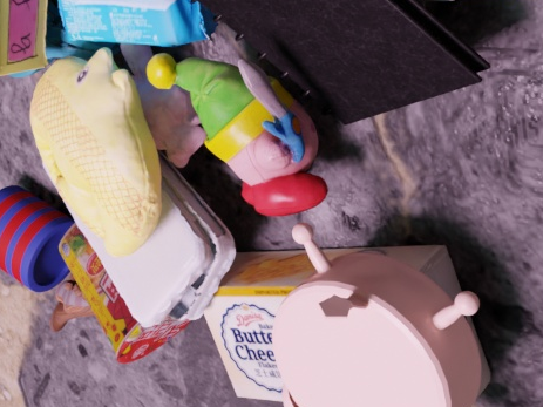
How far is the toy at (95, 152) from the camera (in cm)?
81.8
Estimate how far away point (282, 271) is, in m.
0.771
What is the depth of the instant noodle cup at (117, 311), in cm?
92.2
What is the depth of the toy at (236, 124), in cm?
73.8
